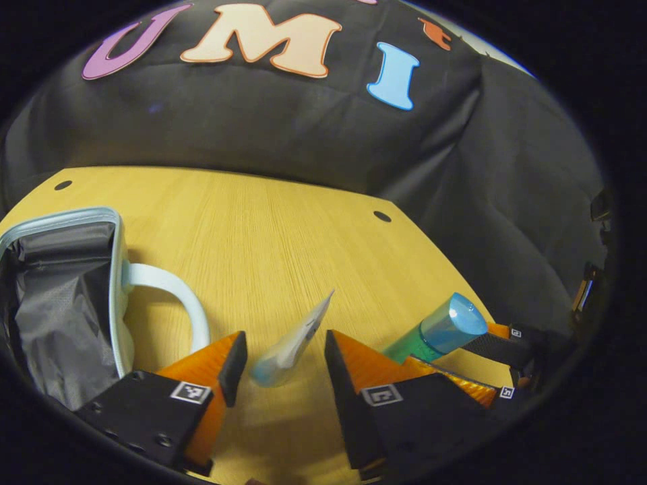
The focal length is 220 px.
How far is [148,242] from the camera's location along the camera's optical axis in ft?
0.727

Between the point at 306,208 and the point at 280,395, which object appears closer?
the point at 280,395

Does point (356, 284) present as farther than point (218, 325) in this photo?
Yes

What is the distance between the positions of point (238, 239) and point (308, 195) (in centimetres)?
27.6

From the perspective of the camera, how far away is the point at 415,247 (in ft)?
1.621

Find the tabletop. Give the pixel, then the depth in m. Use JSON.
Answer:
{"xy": [278, 229], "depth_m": 0.358}

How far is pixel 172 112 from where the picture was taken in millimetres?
312

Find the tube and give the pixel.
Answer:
(291, 343)

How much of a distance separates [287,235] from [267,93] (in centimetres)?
37.2

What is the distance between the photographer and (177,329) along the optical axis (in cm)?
15.3

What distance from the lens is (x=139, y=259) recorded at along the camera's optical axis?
0.194m

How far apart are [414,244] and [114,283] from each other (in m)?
0.561

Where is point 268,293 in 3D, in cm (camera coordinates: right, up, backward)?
(-6.3, -6.8, -23.8)

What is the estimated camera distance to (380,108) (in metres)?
0.459

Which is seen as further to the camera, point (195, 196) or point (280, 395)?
point (195, 196)

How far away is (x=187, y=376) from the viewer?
0.224ft

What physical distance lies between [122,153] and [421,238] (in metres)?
0.855

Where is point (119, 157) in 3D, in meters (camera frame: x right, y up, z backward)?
(-0.520, 0.266, -0.328)

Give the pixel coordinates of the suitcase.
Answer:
[62,296]

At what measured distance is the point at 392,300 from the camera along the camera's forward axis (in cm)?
30.4
